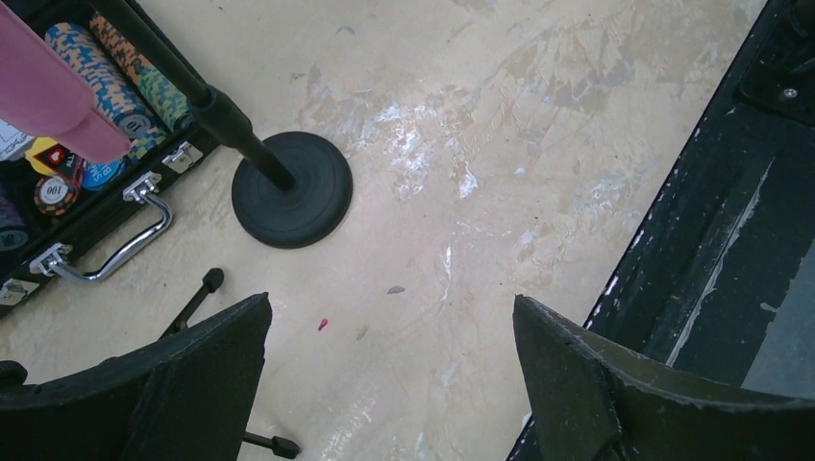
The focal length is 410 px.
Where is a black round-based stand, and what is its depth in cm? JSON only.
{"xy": [289, 216], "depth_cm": 35.5}
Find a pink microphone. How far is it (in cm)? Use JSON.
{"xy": [46, 95], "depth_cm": 15.5}
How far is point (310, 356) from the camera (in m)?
0.338
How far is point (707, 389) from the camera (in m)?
0.067
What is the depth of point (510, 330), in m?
0.330
